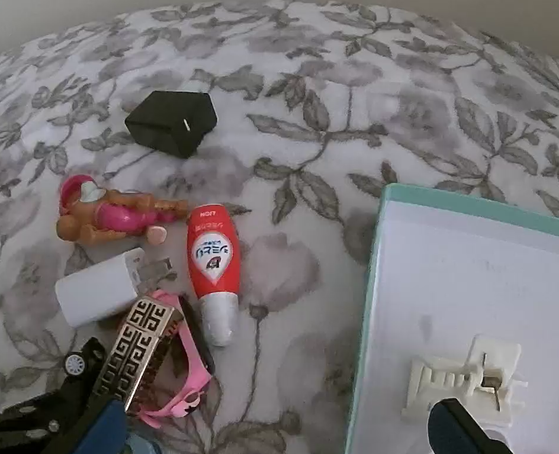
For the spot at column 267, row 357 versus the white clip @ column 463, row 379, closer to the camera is the white clip @ column 463, row 379.
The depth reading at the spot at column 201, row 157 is 25 cm.
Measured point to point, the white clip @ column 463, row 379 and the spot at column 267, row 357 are 10 cm apart.
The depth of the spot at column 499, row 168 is 23 cm.
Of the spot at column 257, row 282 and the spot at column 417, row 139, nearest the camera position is the spot at column 257, row 282.
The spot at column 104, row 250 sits 21 cm from the camera.
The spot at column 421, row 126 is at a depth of 24 cm.
